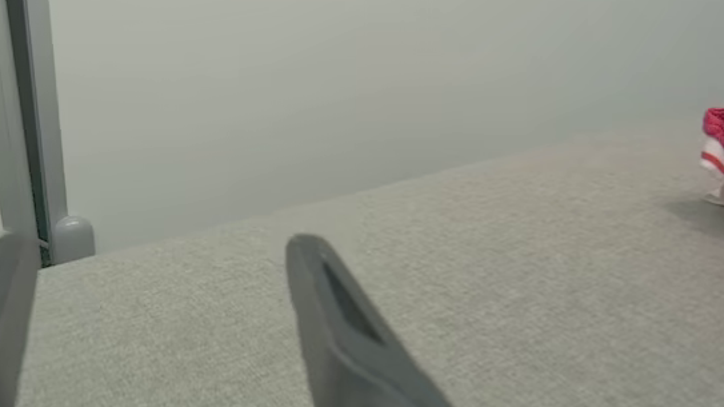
Q: What's the camera depth reading for pixel column 400, row 212 in inches?
A: Depth: 15.2 inches.
Q: Say the depth of pixel column 315, row 75. Answer in inches.
A: About 27.4 inches.
Q: Now determine: pixel column 663, row 247 or pixel column 140, row 350, which is farther from the camera?
A: The farther one is pixel column 663, row 247.
Q: How far is it from pixel column 663, row 247 over to pixel column 272, row 338 in inches?
A: Around 8.1 inches.
Q: In this image, which is closer: pixel column 464, row 248 or pixel column 532, row 59?
A: Pretty sure it's pixel column 464, row 248.
Q: What is the distance between the camera and pixel column 272, row 338 in inches?
A: Its depth is about 10.5 inches.
Q: Estimate, in the real 3D scene, the distance from pixel column 532, row 59 to pixel column 400, row 212. Answer in inches.
A: Roughly 21.7 inches in a straight line.
Q: Estimate, in the real 3D scene, the distance from pixel column 315, row 75 to pixel column 464, row 248. Answer in inches.
A: That's roughly 15.5 inches.
